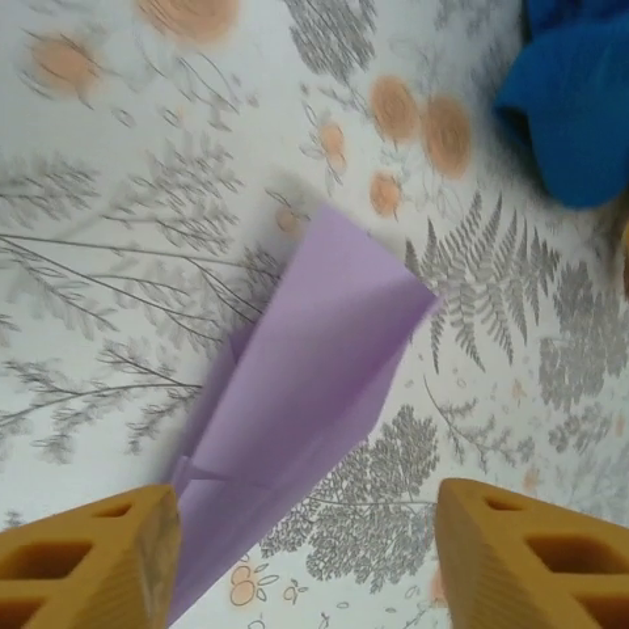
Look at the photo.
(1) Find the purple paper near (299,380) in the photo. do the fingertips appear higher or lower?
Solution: Lower.
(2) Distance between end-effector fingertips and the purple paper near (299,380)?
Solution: 0.112 m.
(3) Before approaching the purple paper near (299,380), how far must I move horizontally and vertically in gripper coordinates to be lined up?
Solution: Left by 0.002 m, down by 0.040 m.
